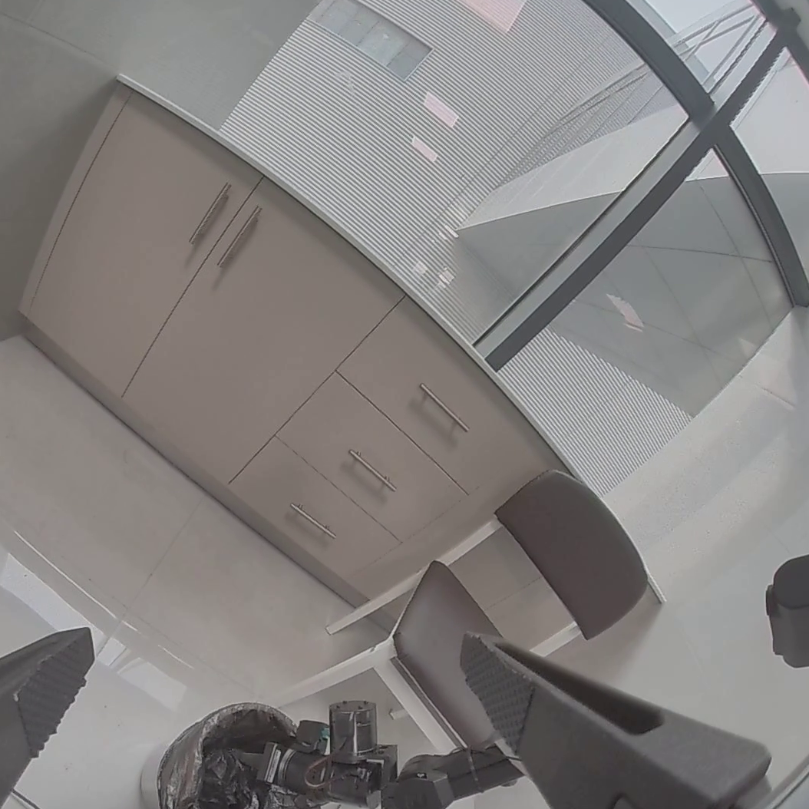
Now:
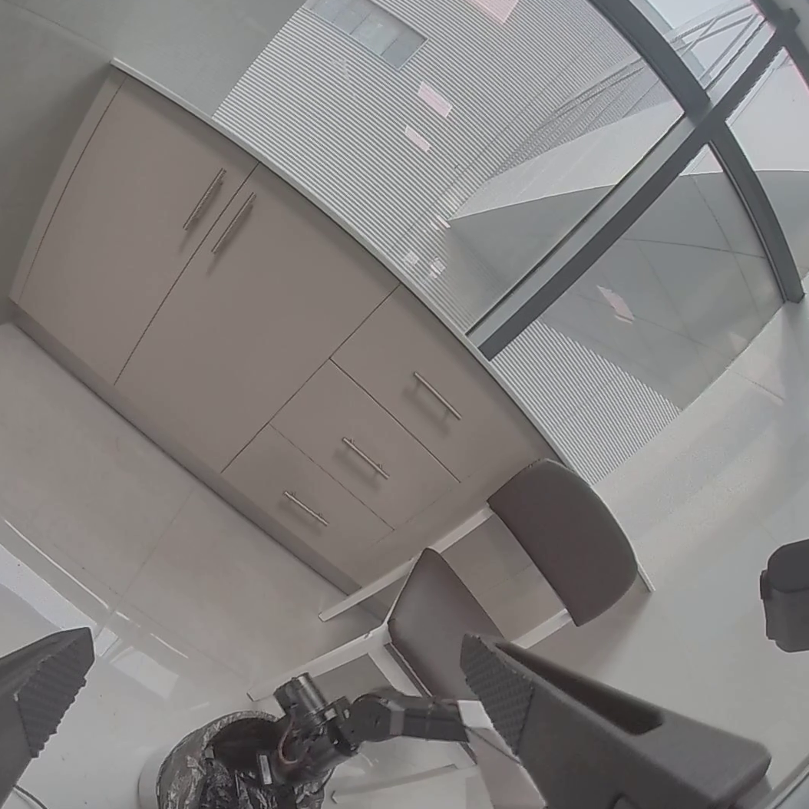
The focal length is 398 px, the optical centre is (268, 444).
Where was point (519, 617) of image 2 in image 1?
[527, 630]
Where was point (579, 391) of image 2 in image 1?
[588, 400]
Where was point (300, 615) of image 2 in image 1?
[307, 627]
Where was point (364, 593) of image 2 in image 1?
[371, 606]
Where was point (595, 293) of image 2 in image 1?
[604, 301]
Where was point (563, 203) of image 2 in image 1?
[570, 210]
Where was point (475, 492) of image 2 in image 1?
[483, 504]
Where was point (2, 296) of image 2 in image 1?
[12, 309]
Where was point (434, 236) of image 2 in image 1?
[443, 246]
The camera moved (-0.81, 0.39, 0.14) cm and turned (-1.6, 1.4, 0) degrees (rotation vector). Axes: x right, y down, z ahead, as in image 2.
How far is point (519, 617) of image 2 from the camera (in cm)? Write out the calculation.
Same point in image 1: (527, 630)
Lens distortion: too large to triangulate
Estimated depth: about 109.6 cm
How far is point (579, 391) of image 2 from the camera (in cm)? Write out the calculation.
Same point in image 1: (588, 400)
Lens distortion: too large to triangulate
Estimated depth: about 118.0 cm
